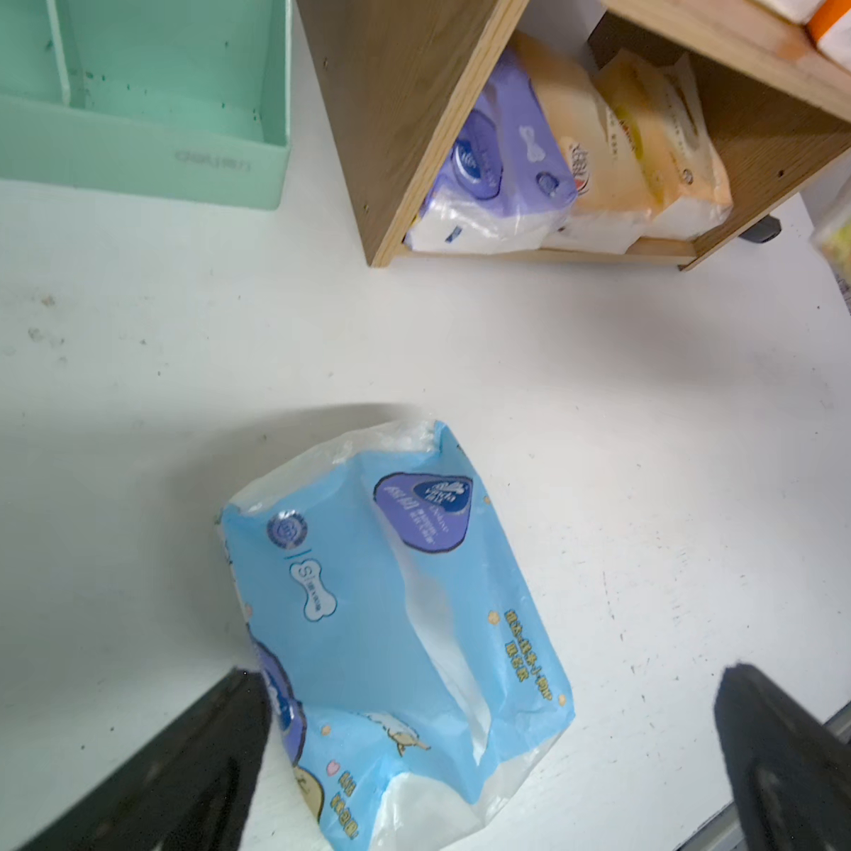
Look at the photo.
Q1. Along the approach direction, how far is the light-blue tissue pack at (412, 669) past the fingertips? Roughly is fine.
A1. Looks like 0.06 m.

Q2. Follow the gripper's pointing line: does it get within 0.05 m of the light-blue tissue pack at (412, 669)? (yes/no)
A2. No

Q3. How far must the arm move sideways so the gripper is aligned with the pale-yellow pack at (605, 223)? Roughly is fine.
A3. Probably 0.08 m to the right.

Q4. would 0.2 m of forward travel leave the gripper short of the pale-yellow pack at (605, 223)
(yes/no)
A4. Yes

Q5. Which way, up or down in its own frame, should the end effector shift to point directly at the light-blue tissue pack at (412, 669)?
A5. It's down.

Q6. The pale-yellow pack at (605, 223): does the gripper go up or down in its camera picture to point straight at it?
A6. Shift up.

